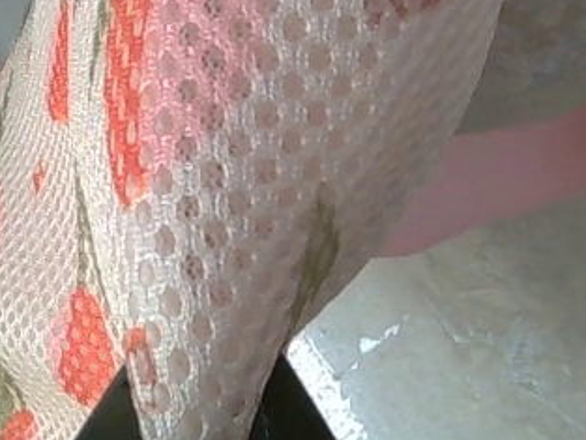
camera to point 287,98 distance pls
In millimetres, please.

65 mm

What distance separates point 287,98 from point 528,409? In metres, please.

0.233 m

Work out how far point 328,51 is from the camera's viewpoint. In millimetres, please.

65 mm

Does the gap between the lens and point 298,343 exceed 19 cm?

yes

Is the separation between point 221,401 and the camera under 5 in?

yes

